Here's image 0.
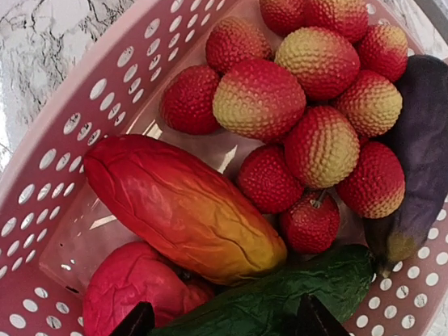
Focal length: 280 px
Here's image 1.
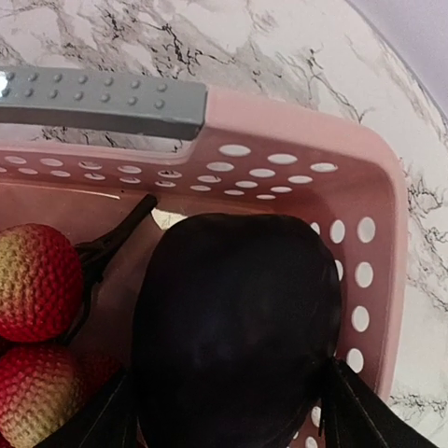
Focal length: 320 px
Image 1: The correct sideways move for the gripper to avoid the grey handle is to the right.
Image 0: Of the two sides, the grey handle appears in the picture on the right.
